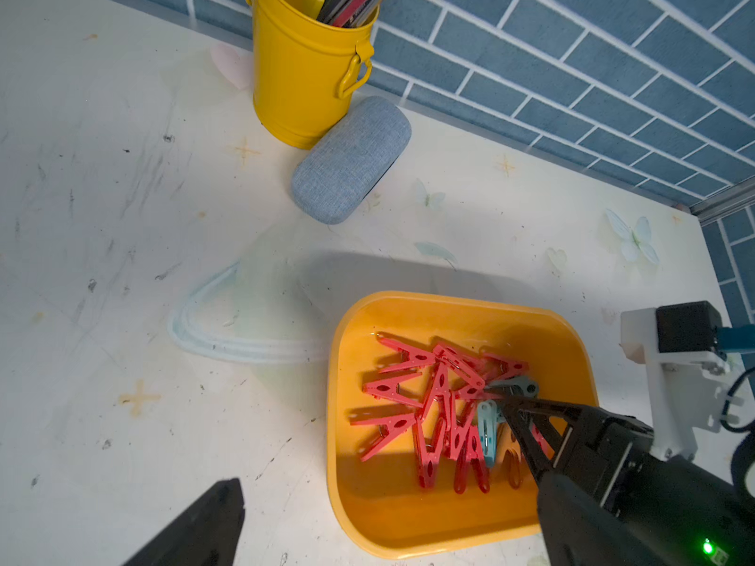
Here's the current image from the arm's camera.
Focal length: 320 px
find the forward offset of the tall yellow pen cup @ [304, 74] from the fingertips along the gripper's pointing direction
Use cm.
24.2cm
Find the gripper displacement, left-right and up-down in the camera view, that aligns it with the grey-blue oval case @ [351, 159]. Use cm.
left: 3.6cm; up: 6.5cm
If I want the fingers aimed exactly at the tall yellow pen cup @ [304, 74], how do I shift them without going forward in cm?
left: 6.9cm; up: 12.5cm
